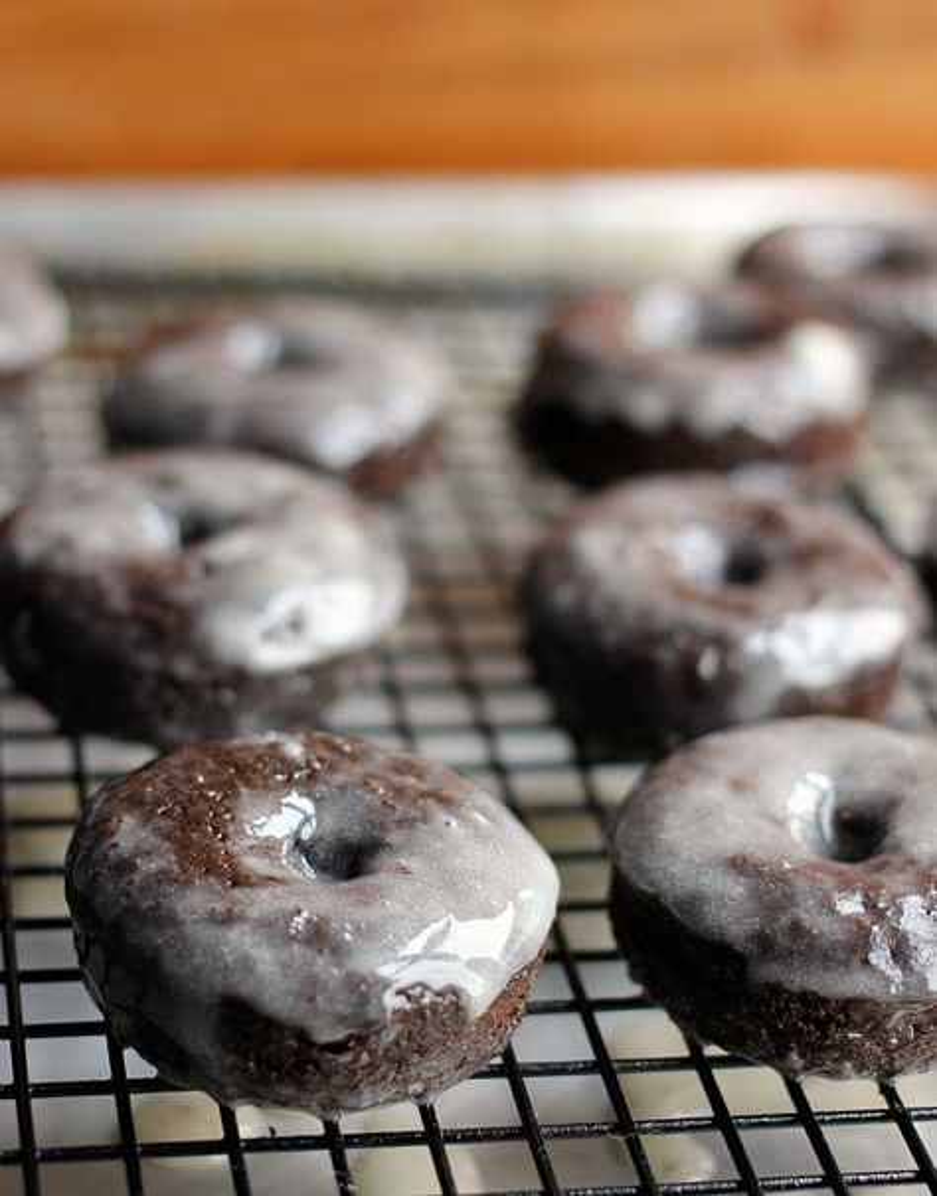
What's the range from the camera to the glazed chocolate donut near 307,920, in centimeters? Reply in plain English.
In this image, the depth of the glazed chocolate donut near 307,920 is roughly 44.7 cm.

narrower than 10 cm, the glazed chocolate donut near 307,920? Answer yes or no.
yes

